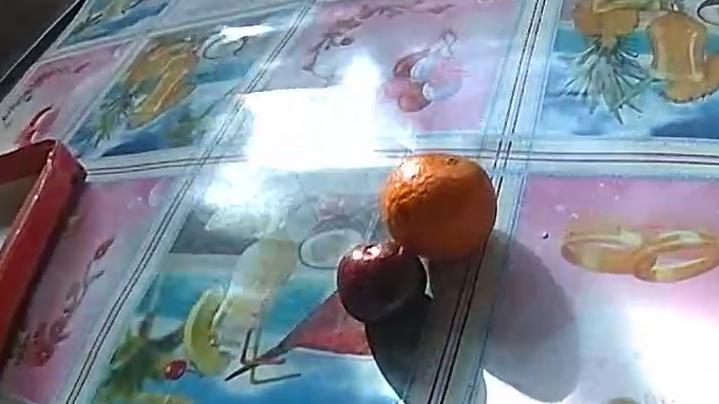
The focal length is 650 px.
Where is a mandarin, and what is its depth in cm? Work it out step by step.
Position in the image: (439, 206)
Edge pixels: (380, 207), (496, 207)
Span in pixels = 496 - 380 = 116 px
True span ≈ 3.7 cm
Depth = focal length * true span / span in pixels = 650 * 3.7 / 116 = 20.7 cm
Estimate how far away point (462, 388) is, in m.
0.189
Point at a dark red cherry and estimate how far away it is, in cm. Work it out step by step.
Position in the image: (381, 280)
Edge pixels: (340, 300), (419, 257)
Span in pixels = sqrt((419 - 340)^2 + (300 - 257)^2) = 90 px
True span ≈ 2.8 cm
Depth = focal length * true span / span in pixels = 650 * 2.8 / 90 = 20.2 cm
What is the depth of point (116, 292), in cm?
26.7
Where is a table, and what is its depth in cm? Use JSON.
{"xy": [696, 320], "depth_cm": 17.6}
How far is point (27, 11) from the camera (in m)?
1.604
